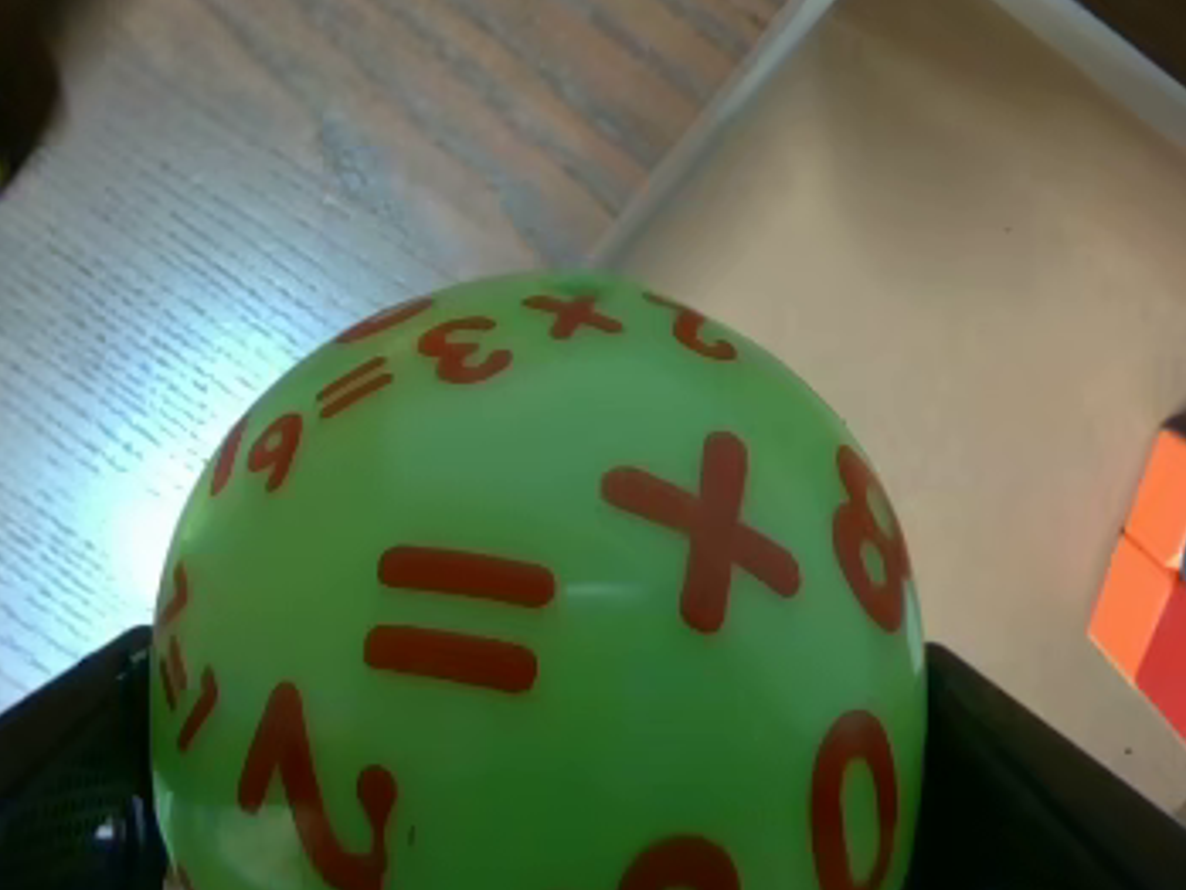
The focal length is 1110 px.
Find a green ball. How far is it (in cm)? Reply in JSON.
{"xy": [535, 708], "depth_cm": 6.8}
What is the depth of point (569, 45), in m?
0.237
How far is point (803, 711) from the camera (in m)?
0.071
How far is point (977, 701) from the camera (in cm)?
8.1
